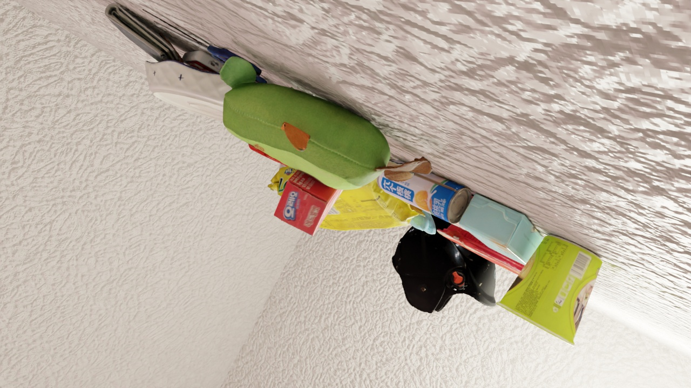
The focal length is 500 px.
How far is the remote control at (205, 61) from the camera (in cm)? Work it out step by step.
Opposite edges: (183, 54), (222, 66)
True size parallel to the image plane ≈ 6.1 cm
Size in the image = √((222 - 183)² + (66 - 54)²) = 41 px
Depth = focal length · true size / size in the image = 500 · 6.1 / 41 = 74.4 cm
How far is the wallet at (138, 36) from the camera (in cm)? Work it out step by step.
Opposite edges: (107, 5), (180, 61)
True size parallel to the image plane ≈ 13.7 cm
Size in the image = √((180 - 107)² + (61 - 5)²) = 92 px
Depth = focal length · true size / size in the image = 500 · 13.7 / 92 = 74.5 cm
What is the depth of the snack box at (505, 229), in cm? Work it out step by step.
Opposite edges: (466, 208), (536, 249)
True size parallel to the image plane ≈ 11.7 cm
Size in the image = √((536 - 466)² + (249 - 208)²) = 81 px
Depth = focal length · true size / size in the image = 500 · 11.7 / 81 = 72.2 cm
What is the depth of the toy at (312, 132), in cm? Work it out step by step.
Opposite edges: (220, 72), (428, 173)
True size parallel to the image plane ≈ 26.0 cm
Size in the image = √((428 - 220)² + (173 - 72)²) = 231 px
Depth = focal length · true size / size in the image = 500 · 26.0 / 231 = 56.3 cm
